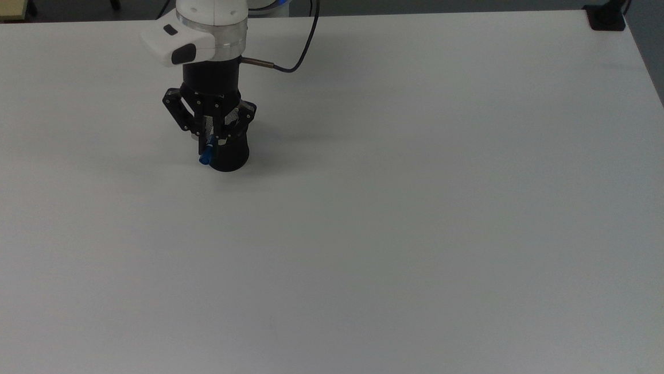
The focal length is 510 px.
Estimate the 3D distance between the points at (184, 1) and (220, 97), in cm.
14.4
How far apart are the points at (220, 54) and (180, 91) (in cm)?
10.7
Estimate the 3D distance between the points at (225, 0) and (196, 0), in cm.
3.3
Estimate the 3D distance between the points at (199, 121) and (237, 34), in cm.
15.5
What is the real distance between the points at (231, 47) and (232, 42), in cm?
0.7
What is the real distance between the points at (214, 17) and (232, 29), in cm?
2.8
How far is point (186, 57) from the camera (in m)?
0.613
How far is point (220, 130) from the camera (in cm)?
74.8
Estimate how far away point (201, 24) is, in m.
0.602
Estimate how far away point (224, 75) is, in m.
0.664
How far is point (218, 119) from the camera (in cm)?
72.8
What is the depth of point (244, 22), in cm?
62.6
